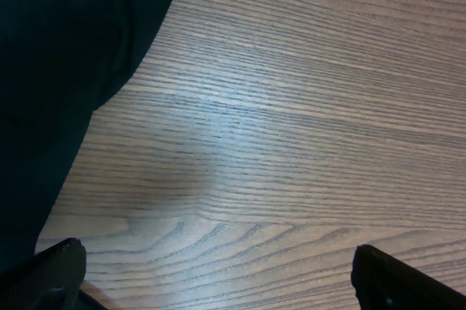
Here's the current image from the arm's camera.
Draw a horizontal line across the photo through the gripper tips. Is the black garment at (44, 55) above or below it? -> In the photo, the black garment at (44, 55) is above the gripper tips.
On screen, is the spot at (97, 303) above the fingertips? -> No.
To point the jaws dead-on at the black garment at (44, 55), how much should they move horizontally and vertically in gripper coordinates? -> It's 10.1 centimeters to the left and 5.4 centimeters up.
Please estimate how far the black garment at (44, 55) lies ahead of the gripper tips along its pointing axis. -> 9.7 centimeters from the fingertips.
